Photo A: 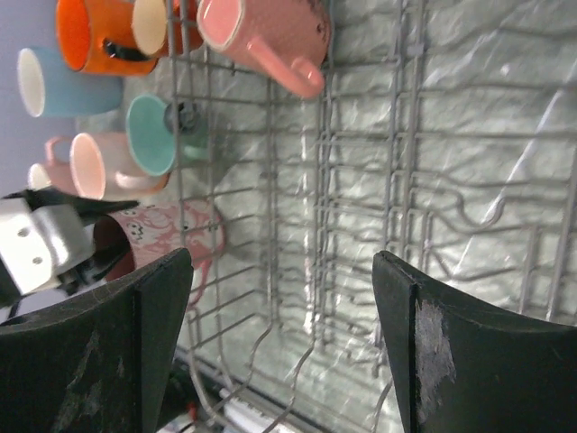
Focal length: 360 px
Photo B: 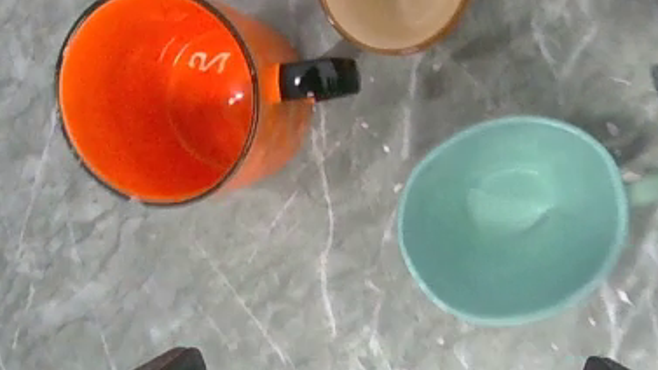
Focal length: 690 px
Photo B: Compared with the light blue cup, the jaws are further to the left in the image.
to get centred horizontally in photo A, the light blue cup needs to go right.
